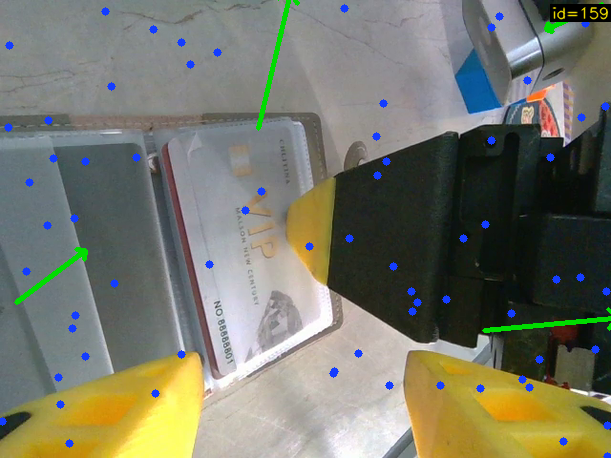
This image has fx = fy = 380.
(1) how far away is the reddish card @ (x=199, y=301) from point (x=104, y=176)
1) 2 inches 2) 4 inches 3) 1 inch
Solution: 1
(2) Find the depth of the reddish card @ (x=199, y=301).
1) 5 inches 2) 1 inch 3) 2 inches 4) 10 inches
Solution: 1
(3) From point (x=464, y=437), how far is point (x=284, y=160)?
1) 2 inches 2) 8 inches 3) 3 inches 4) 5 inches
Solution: 4
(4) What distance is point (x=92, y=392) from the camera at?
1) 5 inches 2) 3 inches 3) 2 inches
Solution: 2
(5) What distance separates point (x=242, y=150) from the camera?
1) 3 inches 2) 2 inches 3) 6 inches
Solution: 3
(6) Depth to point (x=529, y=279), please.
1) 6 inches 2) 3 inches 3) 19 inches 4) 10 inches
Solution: 2
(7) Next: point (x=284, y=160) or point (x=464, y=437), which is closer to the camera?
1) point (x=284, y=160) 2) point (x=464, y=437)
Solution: 2
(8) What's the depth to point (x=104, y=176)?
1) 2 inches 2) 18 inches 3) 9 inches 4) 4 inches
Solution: 4
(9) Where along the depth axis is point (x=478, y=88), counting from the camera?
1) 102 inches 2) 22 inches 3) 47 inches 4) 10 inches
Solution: 4
